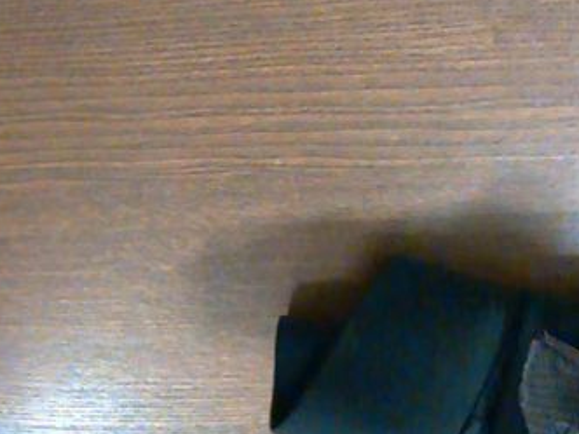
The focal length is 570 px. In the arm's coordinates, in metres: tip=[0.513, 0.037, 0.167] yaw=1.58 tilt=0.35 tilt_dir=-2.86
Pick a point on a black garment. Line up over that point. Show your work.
Black garment: pixel (396, 384)
Spot straight below the gripper: (286, 199)
Gap right in the picture ≈ 0.047 m
Gap up in the picture ≈ -0.069 m
Picture right, in the arm's axes = (cos(yaw), sin(yaw)) = (cos(1.58), sin(1.58)) = (-0.009, 1.000)
Picture up, in the arm's axes = (-sin(yaw), cos(yaw)) = (-1.000, -0.009)
Move = gap right × picture right + gap up × picture up = 0.047 × (-0.009, 1.000) + (-0.069) × (-1.000, -0.009) = (0.069, 0.048) m
Target = tip + move = (0.513, 0.037) + (0.069, 0.048) = (0.582, 0.085) m
Distance to move = √(0.069² + 0.048²) = 0.084 m
Lined up before moving (within 0.02 m)? 0.084 ≥ 0.02, so no
